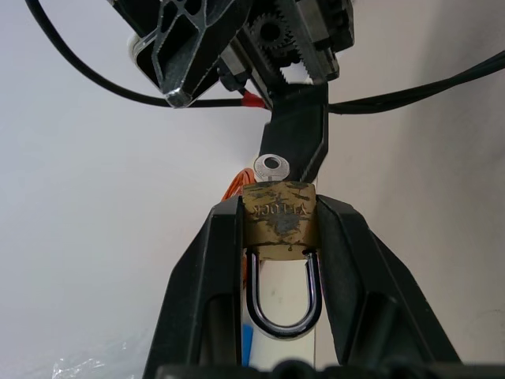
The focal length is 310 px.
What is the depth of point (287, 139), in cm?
13.6
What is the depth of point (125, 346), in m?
0.459
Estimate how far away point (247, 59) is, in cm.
14.5
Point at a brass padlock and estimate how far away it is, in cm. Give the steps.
Position in the image: (281, 229)
Opposite edges: (280, 181), (282, 259)
Size in the image = √((282 − 280)² + (259 − 181)²) = 78 px
Actual size ≈ 2.4 cm
Distance from the camera = focal length × actual size / size in the image = 310 × 2.4 / 78 = 9.5 cm
